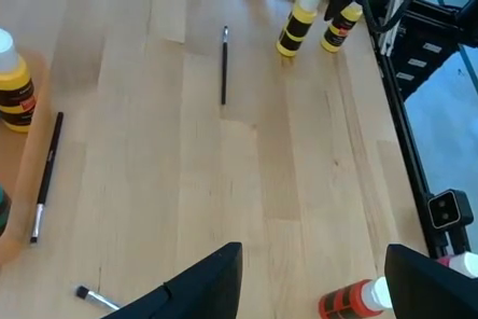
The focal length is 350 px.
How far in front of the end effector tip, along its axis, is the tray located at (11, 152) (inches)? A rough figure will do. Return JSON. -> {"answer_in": 9}
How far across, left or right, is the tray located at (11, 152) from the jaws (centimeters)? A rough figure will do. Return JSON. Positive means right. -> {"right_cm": -27}
